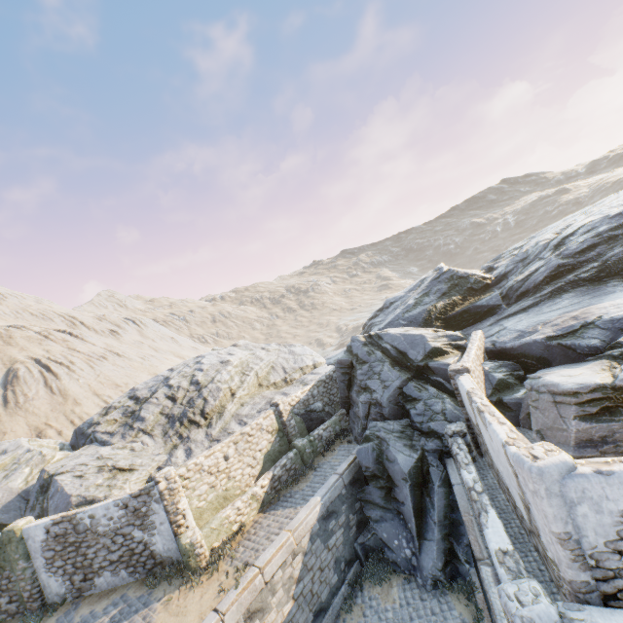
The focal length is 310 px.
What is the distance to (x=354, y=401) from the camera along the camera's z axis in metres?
16.6

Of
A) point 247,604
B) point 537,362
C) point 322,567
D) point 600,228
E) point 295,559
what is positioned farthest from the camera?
point 600,228

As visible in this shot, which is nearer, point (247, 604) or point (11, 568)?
point (247, 604)

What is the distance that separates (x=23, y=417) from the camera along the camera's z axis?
34844mm

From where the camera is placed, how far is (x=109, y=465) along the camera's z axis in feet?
49.9

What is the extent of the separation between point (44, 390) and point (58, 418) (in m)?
5.66

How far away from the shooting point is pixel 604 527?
15.6 feet

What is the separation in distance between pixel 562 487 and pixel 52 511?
1838 centimetres

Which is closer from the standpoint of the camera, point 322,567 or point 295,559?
point 295,559

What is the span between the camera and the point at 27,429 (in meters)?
33.4

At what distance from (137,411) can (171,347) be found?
2296 inches

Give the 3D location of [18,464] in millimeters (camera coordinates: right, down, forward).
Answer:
(-15817, 8290, 16844)

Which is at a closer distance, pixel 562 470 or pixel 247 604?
pixel 562 470

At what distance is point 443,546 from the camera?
34.9ft

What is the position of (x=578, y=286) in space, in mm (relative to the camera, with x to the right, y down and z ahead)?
(12827, -1192, 14953)

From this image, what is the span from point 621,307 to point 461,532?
10010mm

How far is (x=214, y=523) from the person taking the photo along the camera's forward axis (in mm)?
11164

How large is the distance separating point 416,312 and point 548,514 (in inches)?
577

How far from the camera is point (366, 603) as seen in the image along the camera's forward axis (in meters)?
10.8

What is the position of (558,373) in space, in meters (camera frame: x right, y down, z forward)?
(8.20, 2.05, 10.35)

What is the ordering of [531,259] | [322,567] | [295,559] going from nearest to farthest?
[295,559]
[322,567]
[531,259]

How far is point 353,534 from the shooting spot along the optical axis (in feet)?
41.1

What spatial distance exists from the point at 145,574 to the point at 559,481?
1339 centimetres
